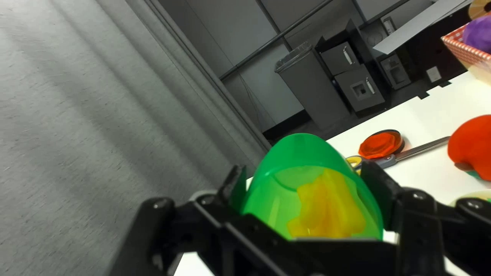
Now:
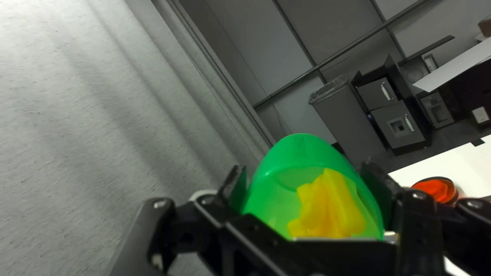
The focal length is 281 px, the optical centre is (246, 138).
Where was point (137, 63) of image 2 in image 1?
[88, 36]
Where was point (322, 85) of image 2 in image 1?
[287, 52]
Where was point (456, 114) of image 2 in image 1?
[413, 74]
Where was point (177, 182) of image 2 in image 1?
[144, 159]
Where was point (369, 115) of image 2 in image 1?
[334, 80]
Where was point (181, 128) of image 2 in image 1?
[144, 103]
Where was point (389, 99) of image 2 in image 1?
[351, 63]
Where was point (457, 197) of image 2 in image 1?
[403, 147]
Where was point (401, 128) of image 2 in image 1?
[363, 91]
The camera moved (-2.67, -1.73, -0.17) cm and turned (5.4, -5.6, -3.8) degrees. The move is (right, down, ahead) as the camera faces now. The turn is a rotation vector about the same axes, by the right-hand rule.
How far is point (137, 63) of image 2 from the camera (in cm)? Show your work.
Match in image 1: (88, 36)
Lens distortion: small
Without the rotation = (88, 36) rotated by (-5.4, 5.6, 3.8) degrees = (132, 60)
Parallax in x = 132 − 137 = -5 px, too small to triangulate
Estimated depth ≈ 162.8 cm
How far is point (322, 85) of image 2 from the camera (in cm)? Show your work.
Match in image 1: (287, 52)
Lens distortion: small
Without the rotation = (287, 52) rotated by (-5.4, 5.6, 3.8) degrees = (319, 83)
Parallax in x = 319 − 322 = -3 px, too small to triangulate
Estimated depth ≈ 281.3 cm
